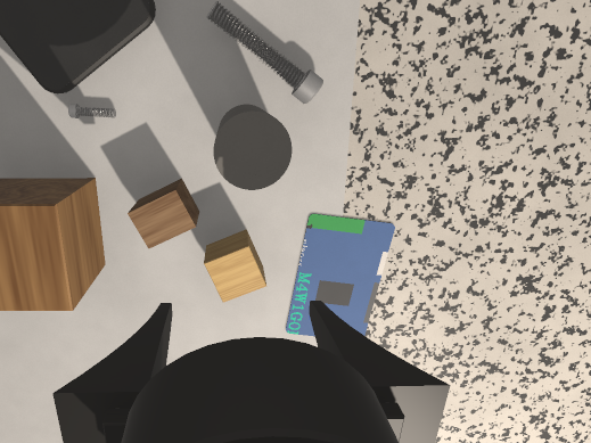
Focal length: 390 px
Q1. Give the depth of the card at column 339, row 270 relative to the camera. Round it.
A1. 26cm

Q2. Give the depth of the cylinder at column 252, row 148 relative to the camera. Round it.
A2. 16cm

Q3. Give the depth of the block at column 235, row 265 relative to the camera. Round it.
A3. 22cm

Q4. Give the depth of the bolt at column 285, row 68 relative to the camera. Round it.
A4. 20cm

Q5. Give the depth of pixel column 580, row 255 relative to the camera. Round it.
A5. 28cm

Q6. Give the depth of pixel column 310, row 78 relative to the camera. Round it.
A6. 20cm

